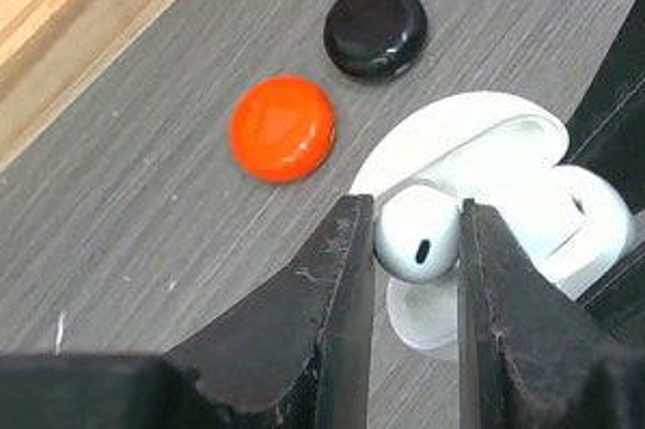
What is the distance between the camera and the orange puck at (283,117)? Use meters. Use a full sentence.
In camera coordinates, the orange puck at (283,117) has a depth of 0.376 m.

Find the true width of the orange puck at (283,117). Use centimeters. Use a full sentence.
A gripper closing on the orange puck at (283,117) needs an opening of about 4.9 cm.

